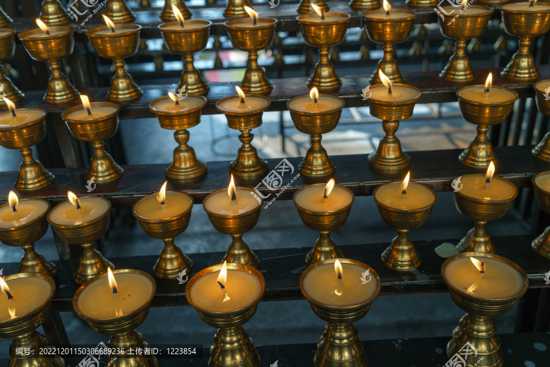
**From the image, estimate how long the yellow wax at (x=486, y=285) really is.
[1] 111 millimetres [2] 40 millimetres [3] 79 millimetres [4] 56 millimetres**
3

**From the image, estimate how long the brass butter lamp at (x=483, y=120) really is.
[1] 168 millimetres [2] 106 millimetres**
2

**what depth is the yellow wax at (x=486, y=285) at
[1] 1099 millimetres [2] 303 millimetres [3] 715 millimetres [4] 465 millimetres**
3

